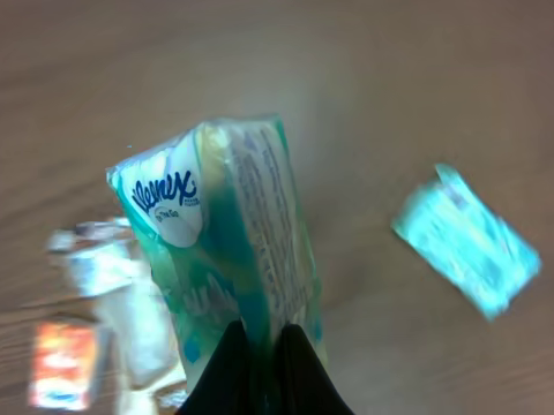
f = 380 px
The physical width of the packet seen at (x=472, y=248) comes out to 6.9 centimeters.
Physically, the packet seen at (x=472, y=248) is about 12.0 centimeters in length.
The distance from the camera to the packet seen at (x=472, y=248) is 33.3 centimeters.
